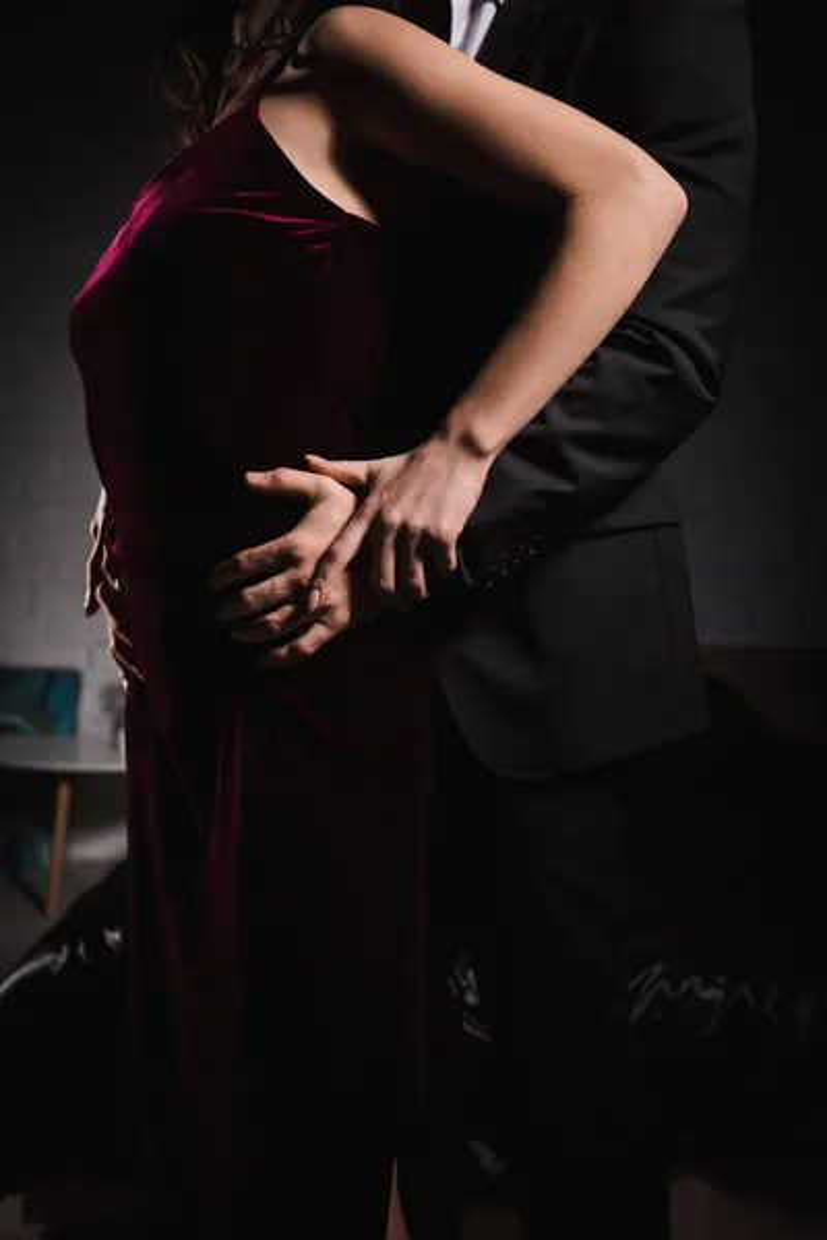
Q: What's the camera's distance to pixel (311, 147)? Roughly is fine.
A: Somewhere near 1.6 m.
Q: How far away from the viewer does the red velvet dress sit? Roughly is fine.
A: That's 1.7 m.
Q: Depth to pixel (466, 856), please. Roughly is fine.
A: It's 1.7 m away.
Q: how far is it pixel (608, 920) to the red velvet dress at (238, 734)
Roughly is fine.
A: ~0.4 m
